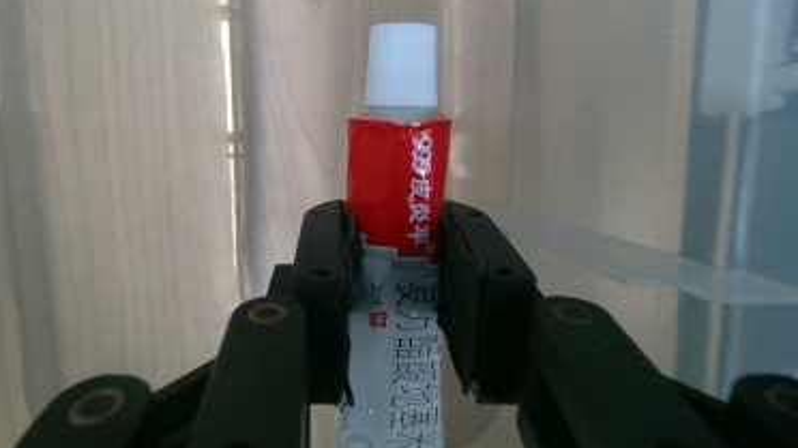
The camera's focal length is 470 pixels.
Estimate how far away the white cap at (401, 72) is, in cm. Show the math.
True size ≈ 1.6 cm
Endpoints: (401, 24), (401, 106)
Size in the image = 106 − 24 = 82 px
Depth = focal length × true size ÷ size in the image = 470 × 1.6 ÷ 82 = 9.2 cm
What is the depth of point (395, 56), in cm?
9.3
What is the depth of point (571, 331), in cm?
6.8
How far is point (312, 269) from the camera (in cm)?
8.0
